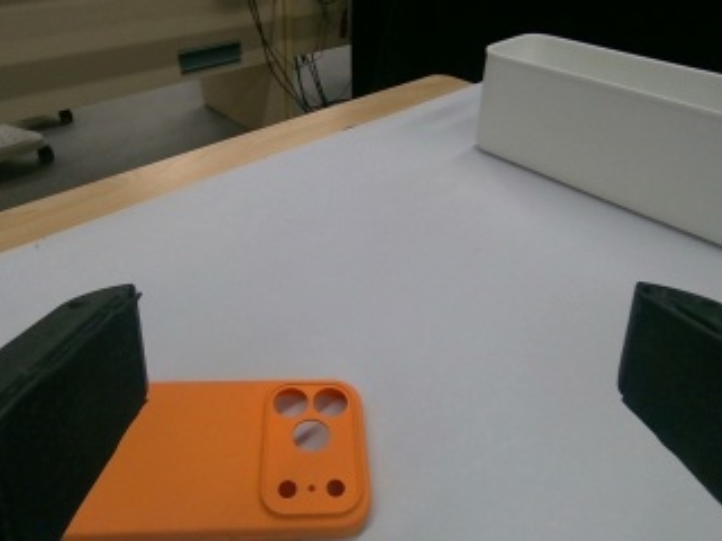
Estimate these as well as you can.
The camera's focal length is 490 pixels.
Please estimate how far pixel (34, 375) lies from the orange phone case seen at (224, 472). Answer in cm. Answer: approximately 16.9cm
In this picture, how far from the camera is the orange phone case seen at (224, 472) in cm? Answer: approximately 21.0cm
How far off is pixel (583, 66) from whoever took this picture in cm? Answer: approximately 47.5cm
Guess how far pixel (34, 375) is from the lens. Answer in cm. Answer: approximately 5.9cm
